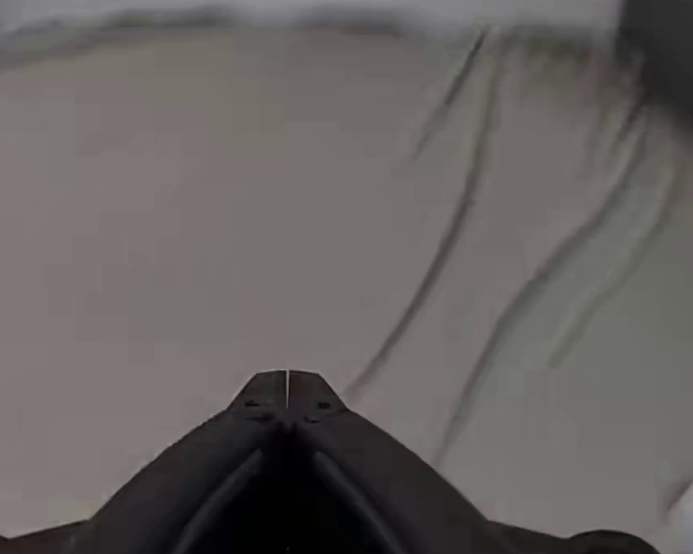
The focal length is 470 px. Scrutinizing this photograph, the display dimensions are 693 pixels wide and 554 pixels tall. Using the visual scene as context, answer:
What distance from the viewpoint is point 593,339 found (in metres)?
0.521

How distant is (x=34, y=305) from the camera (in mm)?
451

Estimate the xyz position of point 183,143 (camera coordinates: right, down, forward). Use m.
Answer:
(-0.272, -0.218, 0.723)

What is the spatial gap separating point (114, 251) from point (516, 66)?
3.866 feet

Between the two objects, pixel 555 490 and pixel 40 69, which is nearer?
pixel 555 490

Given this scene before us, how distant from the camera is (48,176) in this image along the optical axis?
2.027ft

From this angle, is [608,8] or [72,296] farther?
[608,8]

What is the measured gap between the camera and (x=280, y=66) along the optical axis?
101.5cm

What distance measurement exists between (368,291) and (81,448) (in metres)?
0.343

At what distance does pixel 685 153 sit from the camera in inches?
33.00

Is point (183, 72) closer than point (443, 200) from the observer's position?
No

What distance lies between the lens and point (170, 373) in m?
0.430

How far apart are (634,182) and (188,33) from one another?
47.43 inches

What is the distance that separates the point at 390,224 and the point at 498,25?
0.887 m

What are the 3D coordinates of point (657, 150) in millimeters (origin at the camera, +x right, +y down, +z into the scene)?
(728, -252, 914)

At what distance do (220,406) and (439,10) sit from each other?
1165mm

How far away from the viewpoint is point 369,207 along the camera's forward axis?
0.655 meters

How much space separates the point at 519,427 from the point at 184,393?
0.322 m

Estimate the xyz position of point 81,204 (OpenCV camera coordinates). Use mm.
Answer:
(-372, -92, 584)

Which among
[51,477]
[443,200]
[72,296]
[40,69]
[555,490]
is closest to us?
[51,477]

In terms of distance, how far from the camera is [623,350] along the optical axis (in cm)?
51.1

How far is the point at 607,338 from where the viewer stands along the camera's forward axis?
0.523m

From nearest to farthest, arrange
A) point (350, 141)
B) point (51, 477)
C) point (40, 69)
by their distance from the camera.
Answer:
point (51, 477)
point (350, 141)
point (40, 69)
